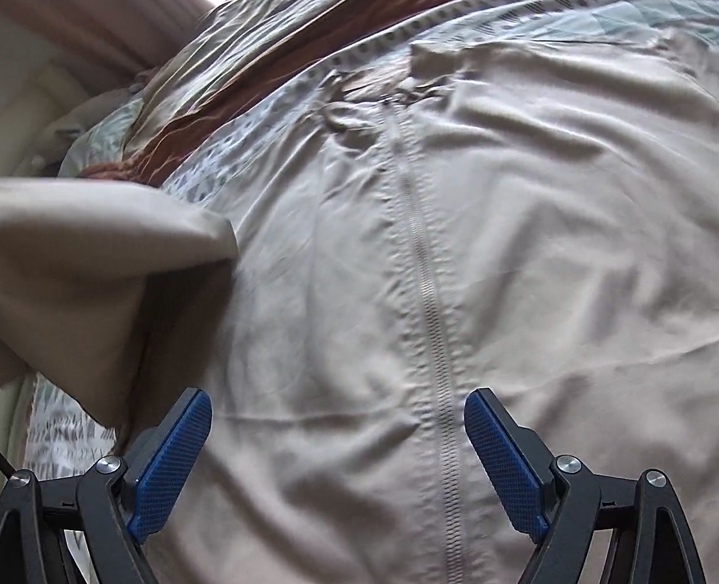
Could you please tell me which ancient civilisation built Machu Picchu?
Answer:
The Inca
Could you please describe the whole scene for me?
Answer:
A beige zip-front garment is spread out on a surface covered with patterned fabric, with part of it raised or folded at the left. Two gripper fingers with blue pads reach in from the bottom of the view. More patterned and reddish-brown fabric lies in the background.
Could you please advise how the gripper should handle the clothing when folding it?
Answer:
Pinch the fabric gently near an edge and move it slowly, keeping the zip from snagging.
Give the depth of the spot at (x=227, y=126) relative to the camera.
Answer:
Approximately 56.6 centimetres.
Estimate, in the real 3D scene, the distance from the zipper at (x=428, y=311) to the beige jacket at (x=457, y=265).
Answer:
Approximately 3.2 centimetres.
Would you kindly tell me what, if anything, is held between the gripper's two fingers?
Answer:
The gripper's fingers are open and don't appear to be holding anything.
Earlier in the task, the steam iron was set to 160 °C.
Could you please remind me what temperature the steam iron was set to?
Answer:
160 °C
